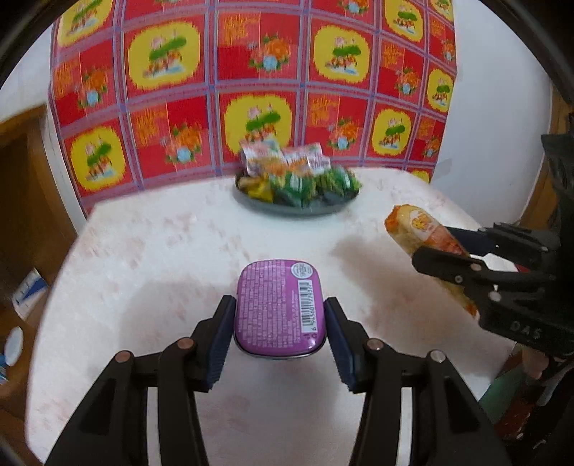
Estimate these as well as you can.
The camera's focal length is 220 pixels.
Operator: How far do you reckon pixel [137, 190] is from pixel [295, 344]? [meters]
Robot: Roughly 0.378 m.
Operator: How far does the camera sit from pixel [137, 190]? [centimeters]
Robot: Roughly 32.8 cm.
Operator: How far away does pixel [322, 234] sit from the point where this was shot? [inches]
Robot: Roughly 9.3 in.
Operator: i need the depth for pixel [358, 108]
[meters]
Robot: Roughly 0.342 m.
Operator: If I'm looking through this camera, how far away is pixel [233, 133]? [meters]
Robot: Roughly 0.324 m.
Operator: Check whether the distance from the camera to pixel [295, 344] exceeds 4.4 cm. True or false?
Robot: True.
